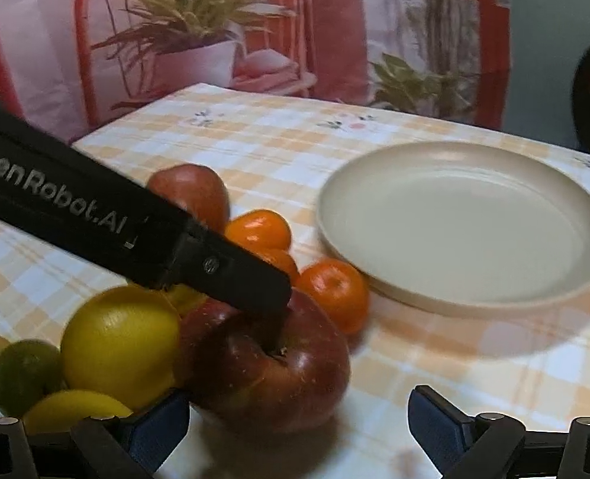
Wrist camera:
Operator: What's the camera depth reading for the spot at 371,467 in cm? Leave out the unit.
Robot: 16.0
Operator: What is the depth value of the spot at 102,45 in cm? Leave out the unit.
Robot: 64.2
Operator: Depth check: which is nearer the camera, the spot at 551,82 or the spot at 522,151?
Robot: spot at 522,151
